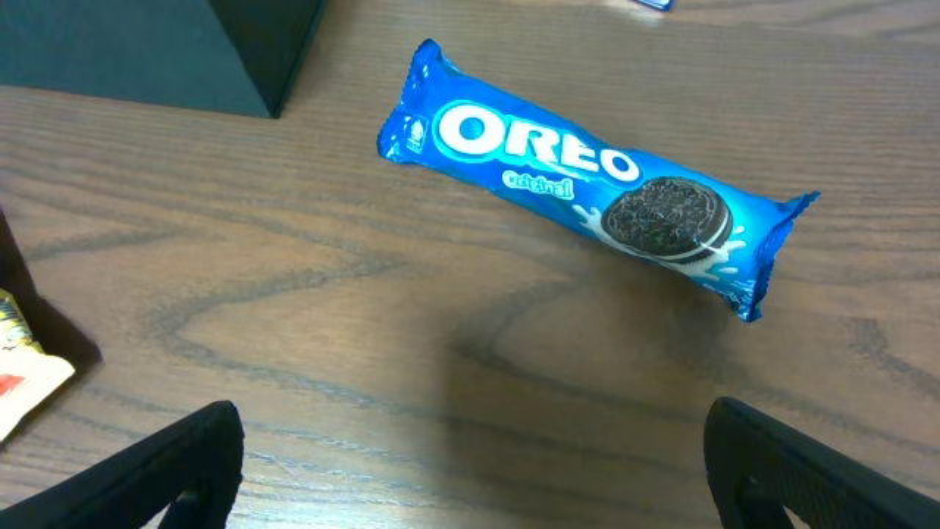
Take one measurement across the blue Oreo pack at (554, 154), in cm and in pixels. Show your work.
Actual size: about 16.9 cm
Edge pixels: (405, 87), (774, 253)
Size in the image = sqrt((774 - 405)^2 + (253 - 87)^2) = 405 px
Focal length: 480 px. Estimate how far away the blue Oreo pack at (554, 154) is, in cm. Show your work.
Distance from the camera = focal length * actual size / size in the image = 480 * 16.9 / 405 = 20.0 cm
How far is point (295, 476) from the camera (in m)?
0.186
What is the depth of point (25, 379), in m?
0.186
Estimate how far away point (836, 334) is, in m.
0.207
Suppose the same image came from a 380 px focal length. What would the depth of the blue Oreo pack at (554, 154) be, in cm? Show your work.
Distance from the camera = focal length * actual size / size in the image = 380 * 16.9 / 405 = 15.9 cm
